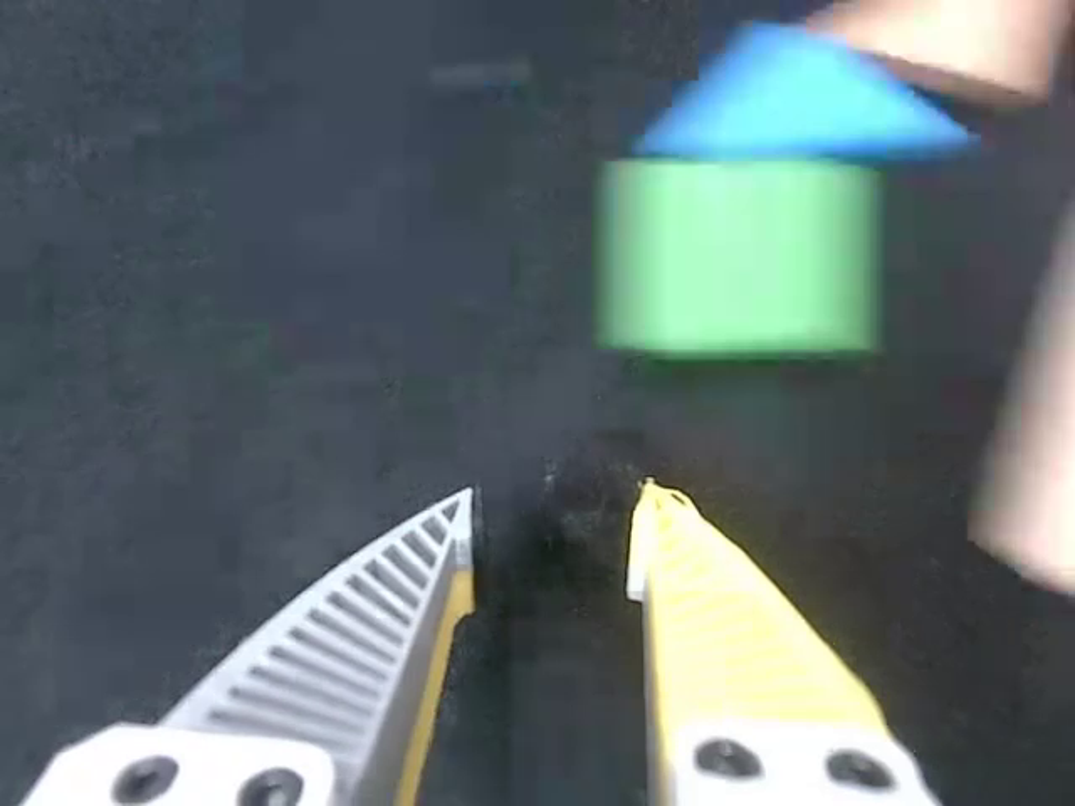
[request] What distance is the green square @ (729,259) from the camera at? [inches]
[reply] 5.6 in.
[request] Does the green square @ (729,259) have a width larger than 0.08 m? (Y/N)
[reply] N
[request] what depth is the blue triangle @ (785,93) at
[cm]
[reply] I'd say 14.7 cm.
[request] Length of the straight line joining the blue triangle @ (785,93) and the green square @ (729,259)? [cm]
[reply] Around 3.4 cm.
